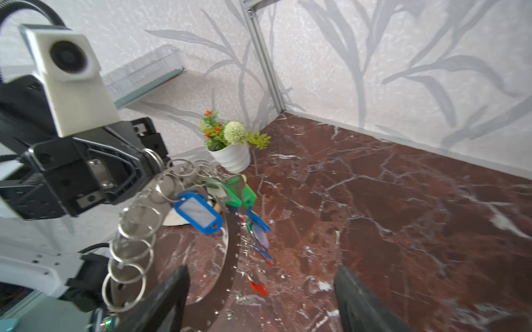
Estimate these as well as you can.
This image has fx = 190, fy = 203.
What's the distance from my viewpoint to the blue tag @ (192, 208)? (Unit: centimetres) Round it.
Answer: 15 cm or so.
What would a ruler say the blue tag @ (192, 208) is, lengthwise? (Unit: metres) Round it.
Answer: Maybe 0.04 m.
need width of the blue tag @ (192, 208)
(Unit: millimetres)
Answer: Around 22 mm, I'd say.
